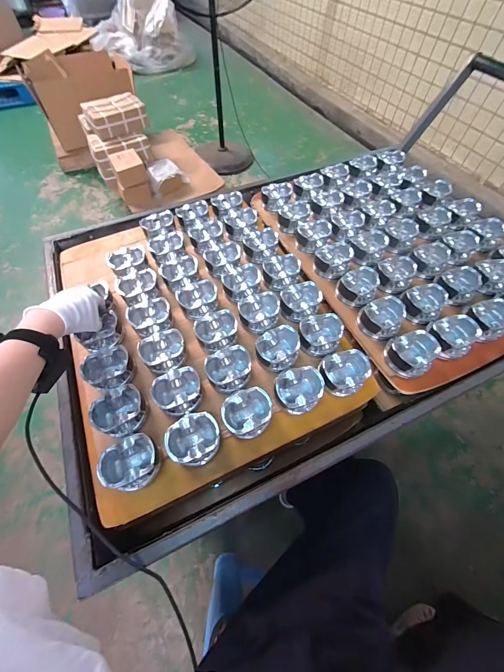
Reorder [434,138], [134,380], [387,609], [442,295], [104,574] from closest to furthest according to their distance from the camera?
[104,574]
[134,380]
[442,295]
[387,609]
[434,138]

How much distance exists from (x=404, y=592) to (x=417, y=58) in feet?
9.279

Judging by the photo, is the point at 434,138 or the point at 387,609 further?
the point at 434,138

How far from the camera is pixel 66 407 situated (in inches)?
19.11

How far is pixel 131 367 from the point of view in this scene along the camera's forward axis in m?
0.502

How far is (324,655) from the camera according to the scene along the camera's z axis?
396mm

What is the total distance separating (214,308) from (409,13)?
8.300 feet

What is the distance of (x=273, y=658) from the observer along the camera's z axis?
0.386m

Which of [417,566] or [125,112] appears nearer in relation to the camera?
[417,566]

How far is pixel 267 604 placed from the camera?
1.452 feet

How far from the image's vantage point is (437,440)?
3.635ft

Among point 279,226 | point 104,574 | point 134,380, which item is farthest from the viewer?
point 279,226

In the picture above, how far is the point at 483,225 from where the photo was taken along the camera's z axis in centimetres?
69.6

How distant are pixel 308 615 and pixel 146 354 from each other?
1.594ft

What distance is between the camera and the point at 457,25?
1.585 meters

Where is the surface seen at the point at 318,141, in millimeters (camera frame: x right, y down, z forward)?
(514, -1521, 2153)

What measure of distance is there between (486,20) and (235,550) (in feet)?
9.042

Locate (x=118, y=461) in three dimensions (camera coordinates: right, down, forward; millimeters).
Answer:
(-213, 198, 448)

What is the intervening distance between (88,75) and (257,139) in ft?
4.026

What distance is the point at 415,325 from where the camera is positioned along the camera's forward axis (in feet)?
1.965

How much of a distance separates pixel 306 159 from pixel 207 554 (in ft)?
7.792

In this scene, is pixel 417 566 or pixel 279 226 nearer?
pixel 279 226

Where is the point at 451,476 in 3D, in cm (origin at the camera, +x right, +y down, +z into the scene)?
(71.5, 50.3, 105.0)
